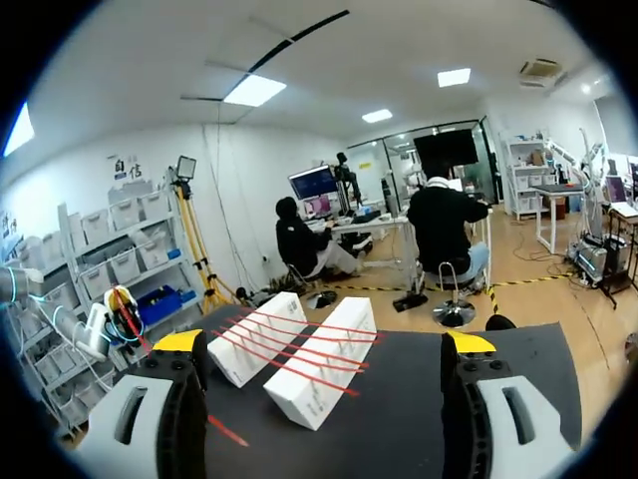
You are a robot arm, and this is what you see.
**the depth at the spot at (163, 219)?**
1.49 m.

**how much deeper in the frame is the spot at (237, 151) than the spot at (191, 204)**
0.73 m.

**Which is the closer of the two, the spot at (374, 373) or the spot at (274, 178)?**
The spot at (374, 373).

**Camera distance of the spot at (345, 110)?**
3.50 m.

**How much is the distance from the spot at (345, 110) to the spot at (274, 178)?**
1.93 m.

